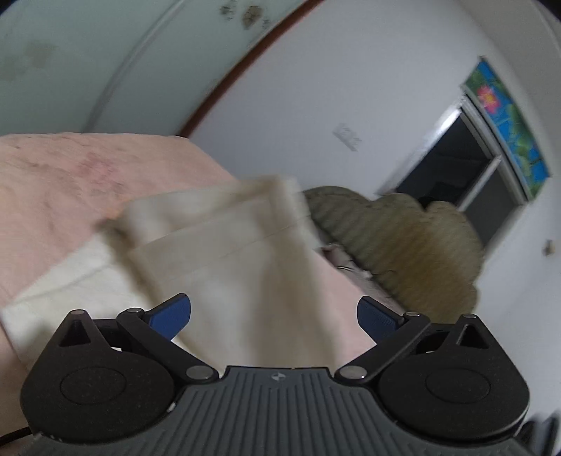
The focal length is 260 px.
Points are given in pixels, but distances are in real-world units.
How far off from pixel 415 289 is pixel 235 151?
62.49 inches

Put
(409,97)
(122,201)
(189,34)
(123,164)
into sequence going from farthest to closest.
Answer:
(409,97) → (189,34) → (123,164) → (122,201)

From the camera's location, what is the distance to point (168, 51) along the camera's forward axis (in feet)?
2.55

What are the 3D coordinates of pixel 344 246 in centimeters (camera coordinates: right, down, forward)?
(42.8, 6.0, 163.2)

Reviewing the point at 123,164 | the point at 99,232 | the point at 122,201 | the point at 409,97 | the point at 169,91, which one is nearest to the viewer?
the point at 99,232

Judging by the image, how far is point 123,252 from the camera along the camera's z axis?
21.5 centimetres

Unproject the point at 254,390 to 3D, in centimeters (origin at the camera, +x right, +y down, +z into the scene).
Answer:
(-0.6, 3.8, 5.6)

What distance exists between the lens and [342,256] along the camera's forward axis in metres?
1.47

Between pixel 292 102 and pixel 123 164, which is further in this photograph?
pixel 292 102

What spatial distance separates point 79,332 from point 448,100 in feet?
7.07

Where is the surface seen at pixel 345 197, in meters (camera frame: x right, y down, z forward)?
(0.422, -0.242, 1.563)

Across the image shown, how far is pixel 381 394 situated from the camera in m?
0.05

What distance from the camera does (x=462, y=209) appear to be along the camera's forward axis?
163.3 cm

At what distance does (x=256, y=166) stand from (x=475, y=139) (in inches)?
68.08

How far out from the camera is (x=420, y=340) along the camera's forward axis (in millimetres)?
79

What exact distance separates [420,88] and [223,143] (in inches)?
55.53

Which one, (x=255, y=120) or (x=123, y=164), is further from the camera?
(x=255, y=120)

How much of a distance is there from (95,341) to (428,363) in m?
0.10

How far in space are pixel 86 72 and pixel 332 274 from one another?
981 mm

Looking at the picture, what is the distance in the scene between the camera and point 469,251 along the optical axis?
1.65 meters

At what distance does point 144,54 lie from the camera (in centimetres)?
67.2

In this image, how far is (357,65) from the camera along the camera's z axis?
1.40m
